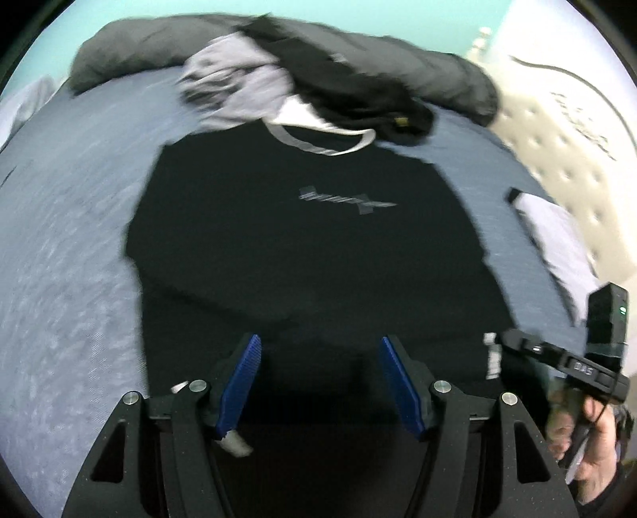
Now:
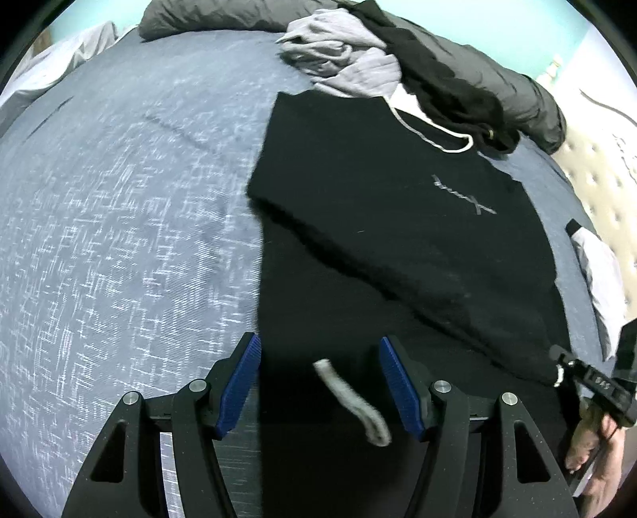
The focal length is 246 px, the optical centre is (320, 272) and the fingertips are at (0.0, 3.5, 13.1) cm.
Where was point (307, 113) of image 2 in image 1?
[185, 158]
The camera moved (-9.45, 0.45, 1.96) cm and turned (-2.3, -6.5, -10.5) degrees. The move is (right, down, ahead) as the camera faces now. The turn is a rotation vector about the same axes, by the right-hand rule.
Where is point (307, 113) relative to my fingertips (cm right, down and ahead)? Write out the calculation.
In image 1: (185, 158)
Lens distortion: too large to triangulate
Depth by eye ~ 23.4 cm
Right of the camera ~ -1.4 cm
Down from the camera ~ -17.8 cm
From the fingertips = (right, down, depth) - fingertips = (-1.4, -17.8, 23.4) - (0.0, 3.5, 13.1) = (-1.4, -21.3, 10.3) cm
Between the fingers? no
